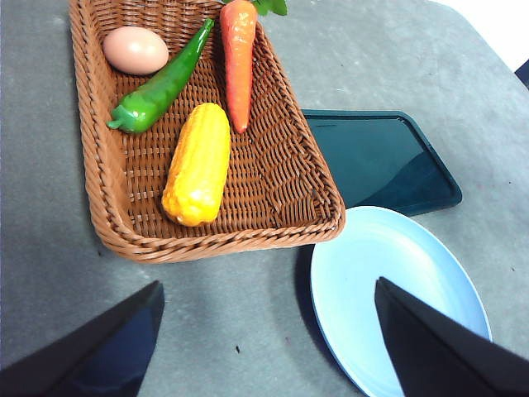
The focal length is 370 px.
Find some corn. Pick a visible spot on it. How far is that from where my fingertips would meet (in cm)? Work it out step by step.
Where the fingertips would meet: at (273, 289), depth ≈ 12.3 cm
Corn: at (193, 190), depth ≈ 27.9 cm
Forward = object depth - fingertip depth = 27.9 - 12.3 = 15.6 cm
Right of the fingertips ≈ -5.8 cm
Down from the fingertips ≈ -3.6 cm
Distance = √(forward² + right² + down²) = √(15.6² + (-5.8)² + (-3.6)²) = 17.0 cm
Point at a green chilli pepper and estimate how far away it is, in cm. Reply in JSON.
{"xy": [142, 107], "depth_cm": 32.1}
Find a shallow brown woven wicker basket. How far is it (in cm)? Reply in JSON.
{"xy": [282, 202], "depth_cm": 35.6}
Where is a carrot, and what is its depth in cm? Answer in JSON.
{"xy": [240, 12], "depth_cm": 39.9}
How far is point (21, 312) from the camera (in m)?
0.246
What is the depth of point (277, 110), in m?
0.389
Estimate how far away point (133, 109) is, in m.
0.314
